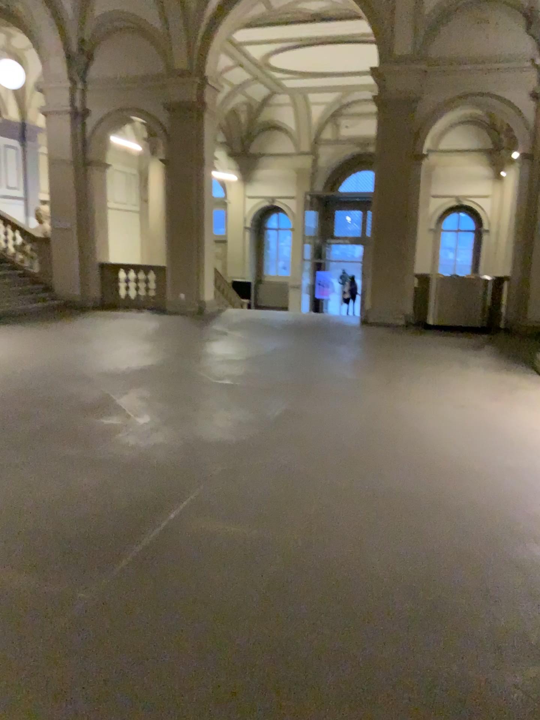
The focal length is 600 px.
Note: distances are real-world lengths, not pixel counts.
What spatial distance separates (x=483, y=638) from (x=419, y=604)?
0.30 m

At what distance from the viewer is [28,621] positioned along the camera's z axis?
2.43 meters

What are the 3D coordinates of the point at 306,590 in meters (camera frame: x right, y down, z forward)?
(0.17, 1.08, 2.71)

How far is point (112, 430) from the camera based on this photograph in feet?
15.9

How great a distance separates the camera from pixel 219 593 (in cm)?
268

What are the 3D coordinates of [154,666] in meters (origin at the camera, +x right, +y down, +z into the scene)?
(-0.42, 1.15, 2.20)

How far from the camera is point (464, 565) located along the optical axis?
2963mm

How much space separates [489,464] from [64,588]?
302cm

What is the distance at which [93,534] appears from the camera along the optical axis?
3.17 meters

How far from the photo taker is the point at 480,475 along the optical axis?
4137 millimetres

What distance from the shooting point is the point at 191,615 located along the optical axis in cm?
251

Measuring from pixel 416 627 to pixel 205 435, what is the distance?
2603 mm

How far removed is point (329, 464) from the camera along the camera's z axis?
14.0 feet

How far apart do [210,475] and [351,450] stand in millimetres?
1149

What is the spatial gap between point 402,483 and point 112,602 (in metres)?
2.09

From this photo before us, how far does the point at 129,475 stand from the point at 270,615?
1737 millimetres

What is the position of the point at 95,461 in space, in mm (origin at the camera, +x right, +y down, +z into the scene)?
(-1209, 762, 4191)

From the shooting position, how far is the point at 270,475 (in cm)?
405
